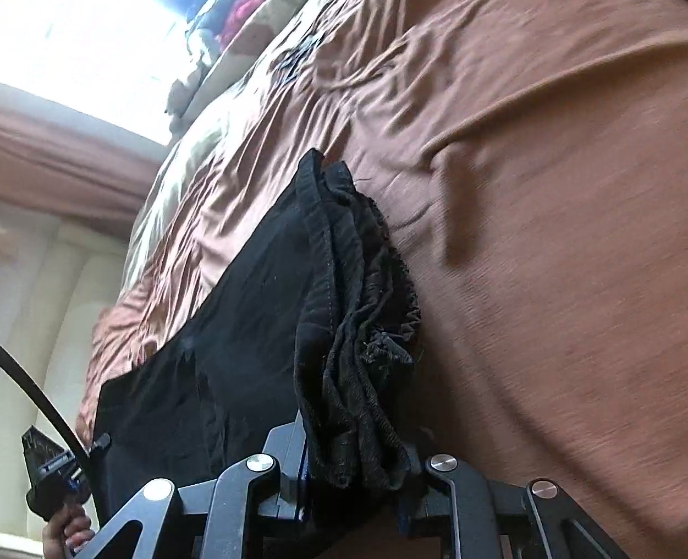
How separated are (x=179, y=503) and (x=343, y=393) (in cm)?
5.0

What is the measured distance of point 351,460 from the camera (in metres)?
0.074

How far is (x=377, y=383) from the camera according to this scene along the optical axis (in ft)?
0.292

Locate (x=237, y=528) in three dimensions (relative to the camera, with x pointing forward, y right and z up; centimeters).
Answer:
(4.9, -2.0, -4.5)

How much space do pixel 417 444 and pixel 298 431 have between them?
0.105ft

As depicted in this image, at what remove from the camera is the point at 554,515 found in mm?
46

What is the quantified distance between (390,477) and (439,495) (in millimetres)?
13

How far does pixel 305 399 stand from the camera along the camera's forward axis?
0.089 m

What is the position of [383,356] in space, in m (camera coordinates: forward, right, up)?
(0.092, 0.011, -0.021)

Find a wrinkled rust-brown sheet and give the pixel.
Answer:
(601, 228)

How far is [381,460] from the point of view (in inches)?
2.91

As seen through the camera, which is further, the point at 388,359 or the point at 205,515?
the point at 388,359

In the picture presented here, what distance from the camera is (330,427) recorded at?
8.4 centimetres

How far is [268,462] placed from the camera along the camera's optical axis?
0.227 ft

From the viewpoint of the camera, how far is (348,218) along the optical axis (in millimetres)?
135

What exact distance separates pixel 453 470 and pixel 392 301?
0.055m

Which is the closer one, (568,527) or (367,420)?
(568,527)
